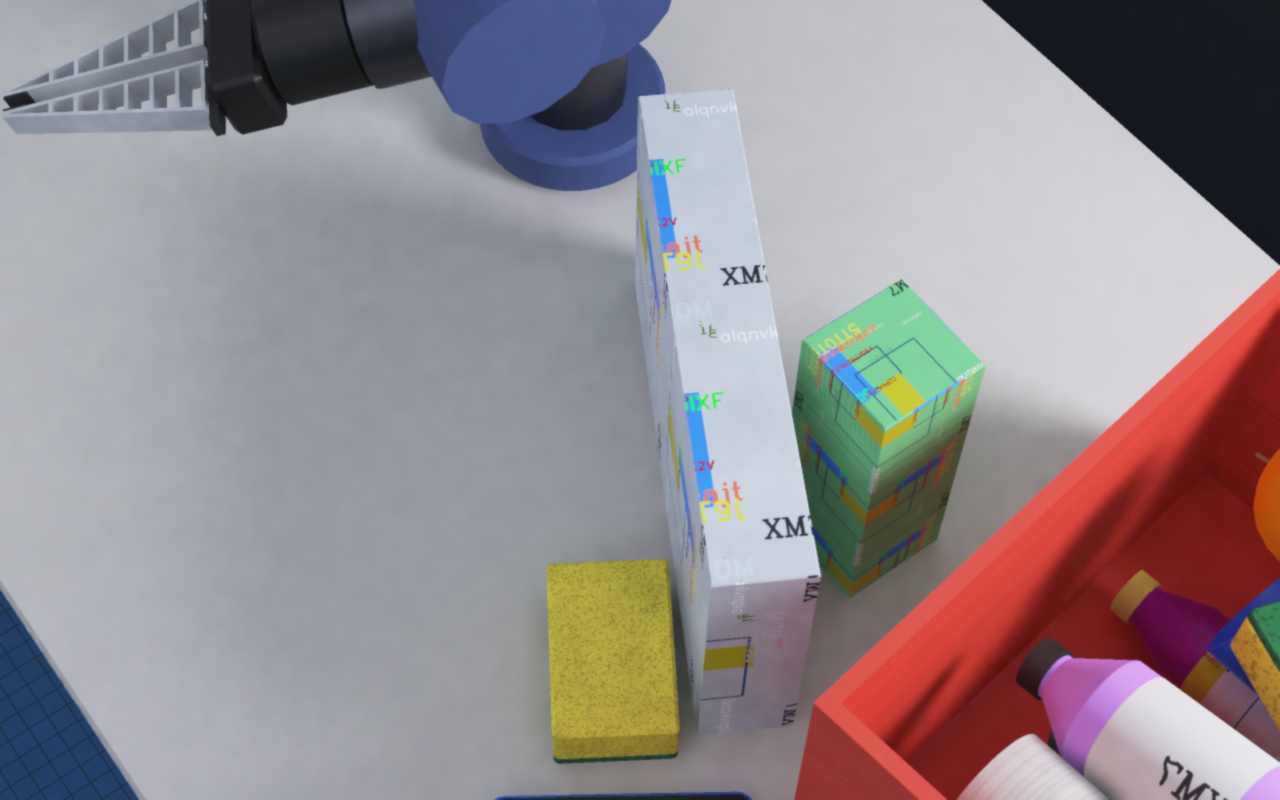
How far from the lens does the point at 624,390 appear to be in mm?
1316

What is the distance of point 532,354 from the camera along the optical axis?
1.330 m

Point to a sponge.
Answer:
(612, 661)

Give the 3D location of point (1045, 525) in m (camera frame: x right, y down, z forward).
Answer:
(0.204, 0.063, 1.042)

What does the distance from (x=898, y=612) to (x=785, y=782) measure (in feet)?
0.424

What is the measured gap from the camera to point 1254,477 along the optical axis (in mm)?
1250

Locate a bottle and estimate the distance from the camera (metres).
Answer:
(1142, 732), 1.005 metres

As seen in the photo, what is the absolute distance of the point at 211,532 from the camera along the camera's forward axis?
1.258 meters

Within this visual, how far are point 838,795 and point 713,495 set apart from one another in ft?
0.535

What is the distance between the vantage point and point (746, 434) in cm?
107.9

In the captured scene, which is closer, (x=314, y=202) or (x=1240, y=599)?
(x=1240, y=599)

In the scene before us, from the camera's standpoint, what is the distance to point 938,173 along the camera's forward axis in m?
1.412

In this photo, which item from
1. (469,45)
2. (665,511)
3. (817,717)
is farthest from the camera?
(665,511)

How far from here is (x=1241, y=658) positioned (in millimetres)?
1084

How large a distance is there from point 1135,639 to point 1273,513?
0.635 feet

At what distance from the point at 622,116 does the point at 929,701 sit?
478 mm

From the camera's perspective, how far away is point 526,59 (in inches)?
44.05

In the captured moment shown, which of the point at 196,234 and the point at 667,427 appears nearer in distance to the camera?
the point at 667,427

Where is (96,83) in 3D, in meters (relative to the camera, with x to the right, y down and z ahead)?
(-0.308, -0.180, 1.175)
